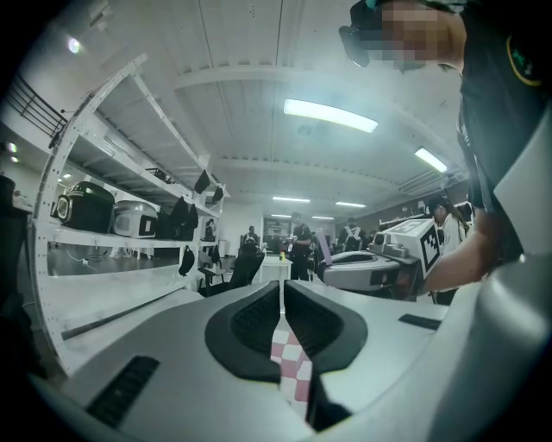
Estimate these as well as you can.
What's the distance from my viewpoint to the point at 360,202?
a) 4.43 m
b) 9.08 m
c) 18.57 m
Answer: a) 4.43 m
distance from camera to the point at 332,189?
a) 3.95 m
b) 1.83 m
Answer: a) 3.95 m
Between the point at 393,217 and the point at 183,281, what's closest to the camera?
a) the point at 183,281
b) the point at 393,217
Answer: a) the point at 183,281
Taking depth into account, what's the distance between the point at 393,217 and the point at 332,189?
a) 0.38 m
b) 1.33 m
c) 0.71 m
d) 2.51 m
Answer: d) 2.51 m
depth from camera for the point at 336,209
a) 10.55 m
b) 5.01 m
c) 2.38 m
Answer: b) 5.01 m
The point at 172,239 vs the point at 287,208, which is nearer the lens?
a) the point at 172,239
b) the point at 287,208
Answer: a) the point at 172,239
